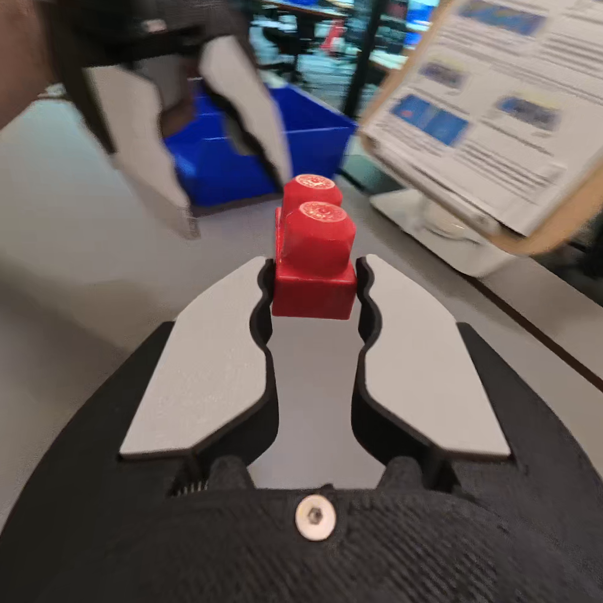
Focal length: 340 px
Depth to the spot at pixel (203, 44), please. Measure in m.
Around 0.183 m.
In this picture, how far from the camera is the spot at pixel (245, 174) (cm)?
47.1 cm, roughly.
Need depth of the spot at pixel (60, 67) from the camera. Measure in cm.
Approximately 15.6 cm.
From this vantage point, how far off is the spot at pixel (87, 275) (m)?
Somewhere near 0.354 m.
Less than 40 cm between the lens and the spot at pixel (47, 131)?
No
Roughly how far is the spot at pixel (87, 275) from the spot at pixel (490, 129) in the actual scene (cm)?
Straight line: 48.8 cm.
